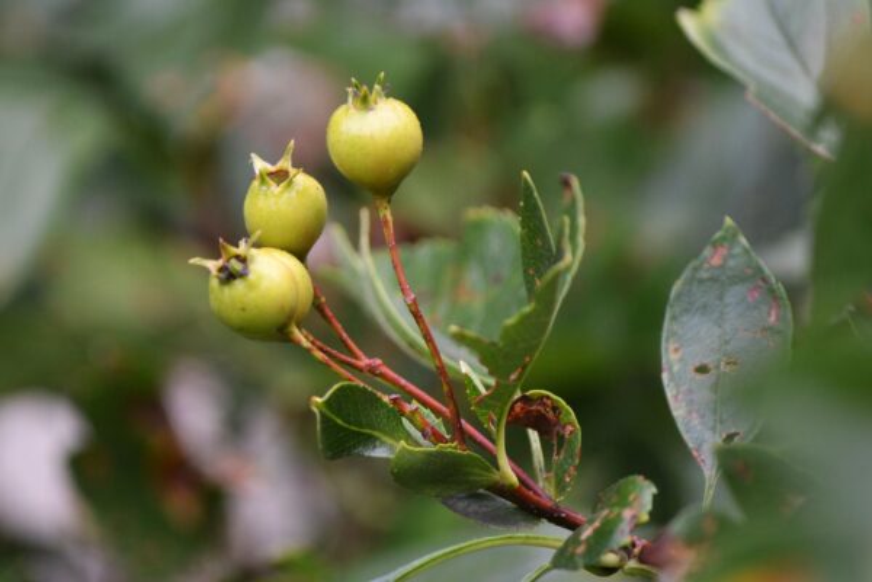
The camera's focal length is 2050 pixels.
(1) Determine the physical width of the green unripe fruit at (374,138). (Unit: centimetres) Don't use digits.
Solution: One centimetre.
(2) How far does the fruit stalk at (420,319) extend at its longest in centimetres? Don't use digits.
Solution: Three centimetres.
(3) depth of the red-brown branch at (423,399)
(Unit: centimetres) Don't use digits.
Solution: Twenty-one centimetres.
